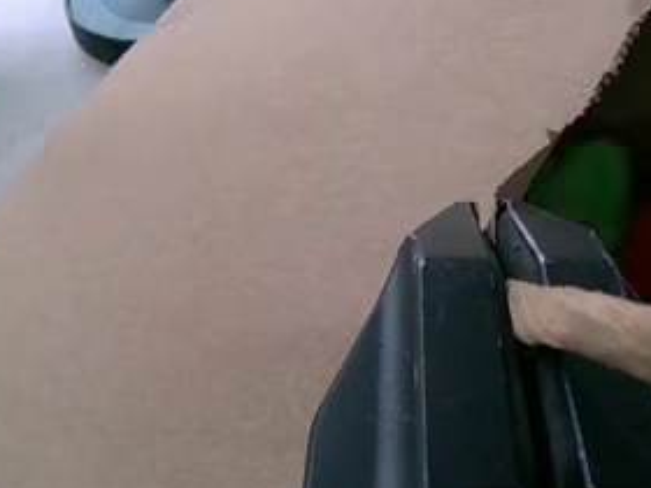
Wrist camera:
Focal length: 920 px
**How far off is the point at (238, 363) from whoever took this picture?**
Approx. 5.4 inches.

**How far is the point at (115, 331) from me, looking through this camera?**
Approx. 6.1 inches.

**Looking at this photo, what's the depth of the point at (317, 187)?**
Approx. 6.1 inches.

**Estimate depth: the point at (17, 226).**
Approx. 7.6 inches.

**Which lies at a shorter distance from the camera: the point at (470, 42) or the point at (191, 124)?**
The point at (470, 42).

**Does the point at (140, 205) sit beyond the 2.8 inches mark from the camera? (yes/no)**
Yes.

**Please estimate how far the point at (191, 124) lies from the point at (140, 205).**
Approx. 0.9 inches.

